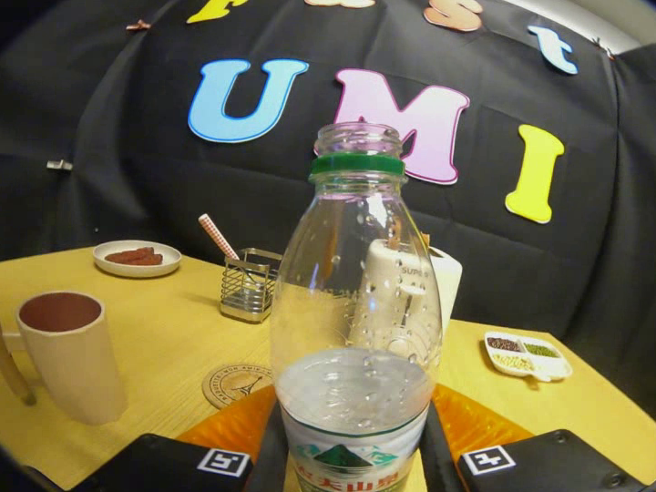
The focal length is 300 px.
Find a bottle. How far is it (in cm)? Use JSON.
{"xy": [358, 303], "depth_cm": 8.7}
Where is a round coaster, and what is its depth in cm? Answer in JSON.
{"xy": [232, 381], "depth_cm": 22.4}
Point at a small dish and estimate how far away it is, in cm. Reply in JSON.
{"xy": [118, 269], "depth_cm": 44.0}
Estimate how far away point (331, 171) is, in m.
0.093
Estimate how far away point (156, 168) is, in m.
0.678
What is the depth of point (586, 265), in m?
0.665
